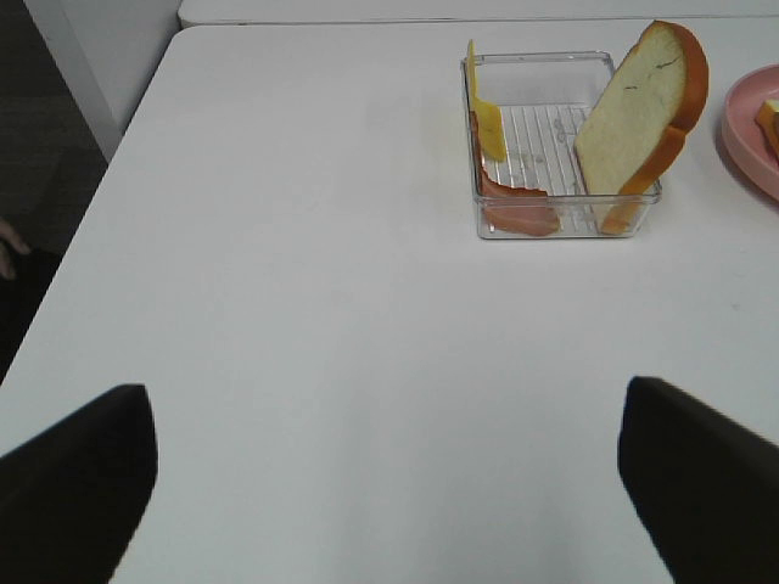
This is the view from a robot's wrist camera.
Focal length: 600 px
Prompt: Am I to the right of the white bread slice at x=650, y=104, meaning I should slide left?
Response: No.

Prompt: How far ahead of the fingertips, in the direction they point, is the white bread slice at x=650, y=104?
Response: About 33.0 cm.

